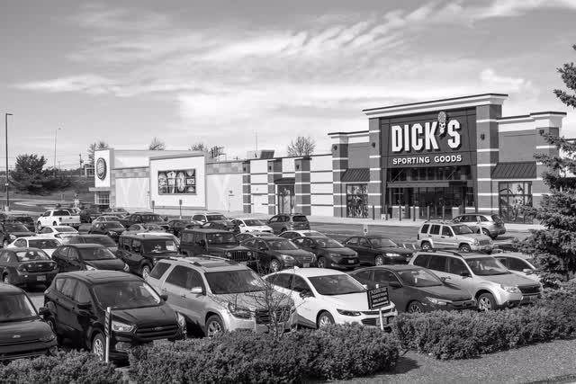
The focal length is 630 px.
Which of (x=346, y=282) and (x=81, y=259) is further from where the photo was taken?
(x=81, y=259)

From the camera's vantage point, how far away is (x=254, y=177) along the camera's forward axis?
73.3 metres

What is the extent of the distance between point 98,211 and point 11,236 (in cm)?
3196

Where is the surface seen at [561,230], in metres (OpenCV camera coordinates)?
(7.12, 1.01, 16.44)

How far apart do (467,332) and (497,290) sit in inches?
234

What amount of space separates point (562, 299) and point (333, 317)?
17.9 feet

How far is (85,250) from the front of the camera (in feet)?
73.9

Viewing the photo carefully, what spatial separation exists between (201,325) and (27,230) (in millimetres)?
27962

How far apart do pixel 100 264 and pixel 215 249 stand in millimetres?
5465

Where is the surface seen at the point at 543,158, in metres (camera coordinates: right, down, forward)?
(7.03, -0.92, 17.36)

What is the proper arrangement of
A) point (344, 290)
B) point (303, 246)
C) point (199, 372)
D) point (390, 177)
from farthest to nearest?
1. point (390, 177)
2. point (303, 246)
3. point (344, 290)
4. point (199, 372)

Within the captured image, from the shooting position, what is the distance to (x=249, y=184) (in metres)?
74.2

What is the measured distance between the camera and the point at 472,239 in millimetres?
32281

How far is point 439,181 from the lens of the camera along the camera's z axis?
55219mm

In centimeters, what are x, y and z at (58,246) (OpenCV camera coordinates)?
(-863, 207, 2373)

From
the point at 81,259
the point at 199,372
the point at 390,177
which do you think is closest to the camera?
the point at 199,372

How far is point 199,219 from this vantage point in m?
48.2

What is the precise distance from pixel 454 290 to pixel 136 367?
9.41 metres

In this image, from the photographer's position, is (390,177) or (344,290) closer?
(344,290)

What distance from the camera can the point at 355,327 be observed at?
38.7ft

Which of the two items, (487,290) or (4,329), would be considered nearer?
(4,329)

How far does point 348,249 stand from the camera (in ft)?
90.2

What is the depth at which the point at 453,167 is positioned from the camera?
55188 mm
